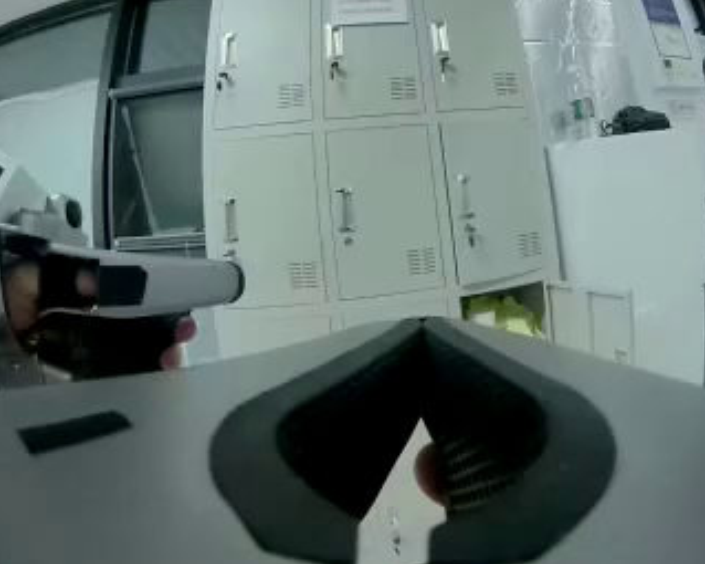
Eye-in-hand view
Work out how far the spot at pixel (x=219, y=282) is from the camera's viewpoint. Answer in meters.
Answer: 0.193 m
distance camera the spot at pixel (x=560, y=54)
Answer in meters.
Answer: 0.710 m
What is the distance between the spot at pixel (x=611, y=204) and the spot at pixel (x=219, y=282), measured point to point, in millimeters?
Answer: 931 mm
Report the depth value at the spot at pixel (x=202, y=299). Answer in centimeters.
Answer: 18.9 cm
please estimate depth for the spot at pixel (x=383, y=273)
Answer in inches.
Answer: 33.3 in
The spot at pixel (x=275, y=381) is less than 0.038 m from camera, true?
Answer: Nope
